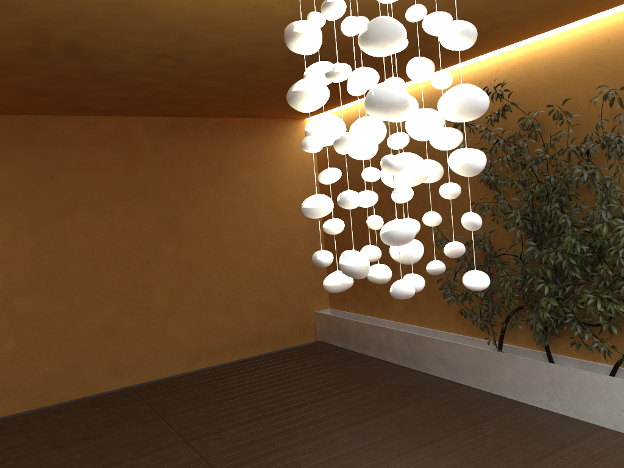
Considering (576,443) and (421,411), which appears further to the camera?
(421,411)

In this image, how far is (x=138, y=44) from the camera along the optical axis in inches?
143

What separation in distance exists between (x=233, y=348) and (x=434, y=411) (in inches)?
116

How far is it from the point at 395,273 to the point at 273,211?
1825mm

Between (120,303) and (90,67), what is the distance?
283 cm

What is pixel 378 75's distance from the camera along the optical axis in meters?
2.15

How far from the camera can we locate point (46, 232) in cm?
561

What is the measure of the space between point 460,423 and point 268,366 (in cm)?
263

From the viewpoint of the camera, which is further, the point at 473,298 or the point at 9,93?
the point at 473,298

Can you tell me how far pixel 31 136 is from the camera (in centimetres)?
554

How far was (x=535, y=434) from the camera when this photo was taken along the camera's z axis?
13.0ft

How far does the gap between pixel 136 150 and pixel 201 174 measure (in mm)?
799

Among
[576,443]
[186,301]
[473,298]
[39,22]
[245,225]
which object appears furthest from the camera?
[245,225]

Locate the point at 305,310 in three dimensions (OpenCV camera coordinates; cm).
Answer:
(-9, 103, 725)

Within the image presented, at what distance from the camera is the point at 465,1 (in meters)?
3.37

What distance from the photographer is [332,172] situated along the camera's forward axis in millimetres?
2037

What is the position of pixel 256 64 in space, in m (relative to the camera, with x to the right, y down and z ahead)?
(-0.45, -1.37, 4.38)

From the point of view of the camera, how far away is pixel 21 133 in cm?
549

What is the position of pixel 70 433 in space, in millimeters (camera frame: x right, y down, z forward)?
(-2127, 1757, 4758)

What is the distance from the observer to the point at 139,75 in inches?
174

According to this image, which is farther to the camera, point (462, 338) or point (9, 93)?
point (462, 338)

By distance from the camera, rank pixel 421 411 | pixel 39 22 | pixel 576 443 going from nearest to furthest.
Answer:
pixel 39 22 < pixel 576 443 < pixel 421 411

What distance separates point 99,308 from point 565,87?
16.4 ft
